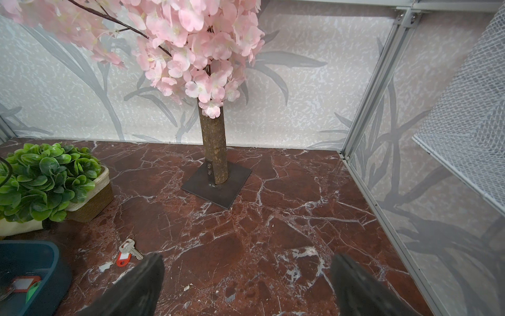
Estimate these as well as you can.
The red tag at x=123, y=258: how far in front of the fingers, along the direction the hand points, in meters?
Around 0.155 m forward.
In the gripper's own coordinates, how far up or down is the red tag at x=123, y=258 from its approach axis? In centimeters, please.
Go 21.5 cm down.
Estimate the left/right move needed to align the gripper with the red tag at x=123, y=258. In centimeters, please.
23.2 cm to the left, more or less.
